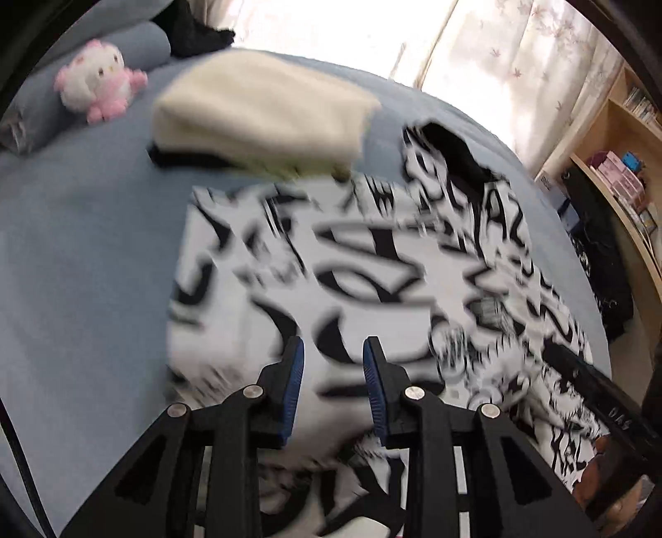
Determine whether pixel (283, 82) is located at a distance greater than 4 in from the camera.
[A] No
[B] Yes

[B]

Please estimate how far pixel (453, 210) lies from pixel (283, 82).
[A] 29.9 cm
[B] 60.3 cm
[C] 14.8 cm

[A]

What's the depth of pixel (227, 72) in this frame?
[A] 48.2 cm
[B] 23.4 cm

[B]

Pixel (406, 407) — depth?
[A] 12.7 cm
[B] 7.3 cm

[B]

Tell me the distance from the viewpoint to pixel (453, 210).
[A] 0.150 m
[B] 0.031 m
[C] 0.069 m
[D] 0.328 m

[D]

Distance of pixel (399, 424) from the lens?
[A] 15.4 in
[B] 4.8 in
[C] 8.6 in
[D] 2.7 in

[D]

